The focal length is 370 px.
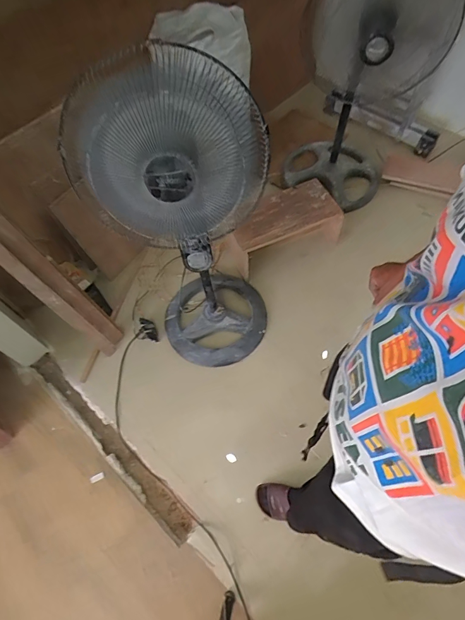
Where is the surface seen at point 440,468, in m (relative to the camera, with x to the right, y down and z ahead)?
(0.156, 0.119, 0.280)

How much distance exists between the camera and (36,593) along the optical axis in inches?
44.50

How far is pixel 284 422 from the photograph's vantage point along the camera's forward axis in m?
1.36

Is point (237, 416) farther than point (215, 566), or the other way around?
point (237, 416)

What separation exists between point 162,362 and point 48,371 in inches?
18.35

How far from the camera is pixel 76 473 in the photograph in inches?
50.70

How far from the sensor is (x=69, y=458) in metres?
1.30

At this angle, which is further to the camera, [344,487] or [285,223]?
[285,223]

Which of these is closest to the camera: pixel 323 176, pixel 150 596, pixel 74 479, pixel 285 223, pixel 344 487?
pixel 344 487

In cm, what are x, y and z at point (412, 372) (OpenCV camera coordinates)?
(15.2, 5.3, 31.7)

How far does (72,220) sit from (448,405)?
131.7 cm

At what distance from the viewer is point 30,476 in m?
1.28

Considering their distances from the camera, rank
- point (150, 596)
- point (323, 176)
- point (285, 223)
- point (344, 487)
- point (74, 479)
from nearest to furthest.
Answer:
point (344, 487), point (150, 596), point (74, 479), point (285, 223), point (323, 176)

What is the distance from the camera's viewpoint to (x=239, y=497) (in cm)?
124.7

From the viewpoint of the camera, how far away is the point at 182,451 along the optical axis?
4.482 feet

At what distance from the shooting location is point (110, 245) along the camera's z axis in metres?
1.54

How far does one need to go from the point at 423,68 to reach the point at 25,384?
1.88m

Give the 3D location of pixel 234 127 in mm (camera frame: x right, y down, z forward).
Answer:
(4, -342, 702)

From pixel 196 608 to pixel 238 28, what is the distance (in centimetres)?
188.7

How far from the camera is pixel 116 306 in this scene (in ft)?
5.32

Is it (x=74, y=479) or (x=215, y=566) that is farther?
(x=74, y=479)

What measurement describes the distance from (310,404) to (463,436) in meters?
1.17

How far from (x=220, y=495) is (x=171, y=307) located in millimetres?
732
